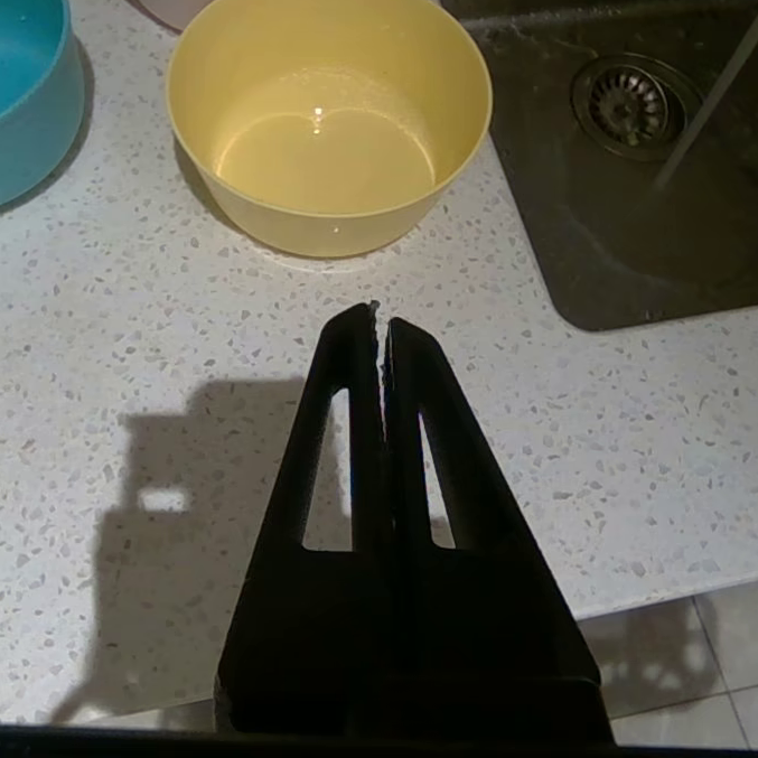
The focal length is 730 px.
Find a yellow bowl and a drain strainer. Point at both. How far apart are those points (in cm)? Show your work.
Yellow bowl: pixel (327, 84), depth ≈ 33.4 cm
Drain strainer: pixel (630, 95), depth ≈ 35.8 cm
Offset in the image plane ≈ 15.1 cm
Depth offset = 35.8 - 33.4 = 2.4 cm
Straight-line distance = √(offset in the image plane² + depth offset²) = √(15.1² + 2.4²) = 15.3 cm
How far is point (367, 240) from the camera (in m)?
0.292
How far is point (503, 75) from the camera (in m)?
0.360
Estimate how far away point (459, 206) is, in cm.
31.9
